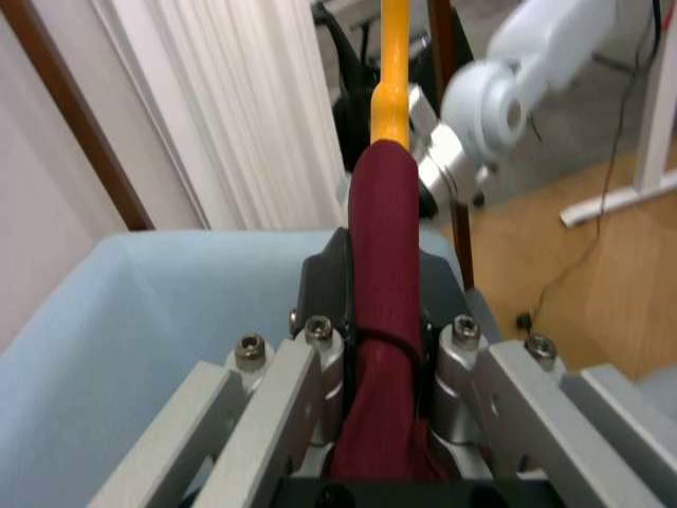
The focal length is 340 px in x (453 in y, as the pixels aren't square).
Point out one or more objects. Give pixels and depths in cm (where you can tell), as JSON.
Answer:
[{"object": "white curtain", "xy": [243, 105], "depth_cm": 107.3}, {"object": "garment", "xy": [386, 243]}, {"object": "hanger", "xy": [395, 64]}]

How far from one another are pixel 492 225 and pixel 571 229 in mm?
291

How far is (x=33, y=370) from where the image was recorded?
51.1 centimetres

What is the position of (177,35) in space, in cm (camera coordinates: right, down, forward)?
(-45.9, -47.5, 97.2)

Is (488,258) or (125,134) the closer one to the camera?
(125,134)

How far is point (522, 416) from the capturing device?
71 millimetres

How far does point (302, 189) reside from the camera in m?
1.229

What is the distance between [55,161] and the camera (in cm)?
76.6

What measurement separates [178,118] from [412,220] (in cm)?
116.6

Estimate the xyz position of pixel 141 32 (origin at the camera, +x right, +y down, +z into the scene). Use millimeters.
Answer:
(-570, -489, 984)

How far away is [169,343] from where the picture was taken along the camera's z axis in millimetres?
732

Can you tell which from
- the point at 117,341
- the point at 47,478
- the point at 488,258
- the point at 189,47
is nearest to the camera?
the point at 47,478

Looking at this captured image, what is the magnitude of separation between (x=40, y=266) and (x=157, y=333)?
0.238 metres

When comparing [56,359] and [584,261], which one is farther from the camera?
[584,261]

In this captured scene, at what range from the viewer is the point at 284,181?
3.943 feet

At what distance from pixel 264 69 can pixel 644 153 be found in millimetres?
1354

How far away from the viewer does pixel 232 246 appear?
2.436ft

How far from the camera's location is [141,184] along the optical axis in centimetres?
105.2
